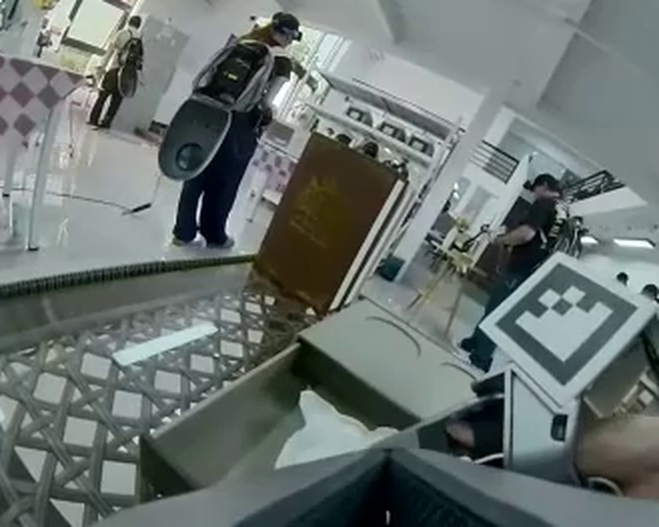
- Which is the far one, the spot at pixel 639,199 or the box @ 217,431?
- the spot at pixel 639,199
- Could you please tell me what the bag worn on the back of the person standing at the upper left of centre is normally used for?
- It is a backpack, which is normally used for carrying belongings on one's back.
- Find the depth of the spot at pixel 351,339. I need it in feet.
- 1.0 ft
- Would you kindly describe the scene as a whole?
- The photo shows a tilted view of a bright indoor space with white walls and a shiny floor, where several people are standing at work in the background. In the foreground there is a woven lattice surface with an open greyish box holding something white, and a brown, book-like object stands upright behind it. A square black-and-white marker is visible at the right, near part of someone's arm.
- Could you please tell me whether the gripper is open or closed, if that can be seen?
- I'm afraid the gripper's jaws aren't shown clearly enough in this view to say whether it is open or closed.
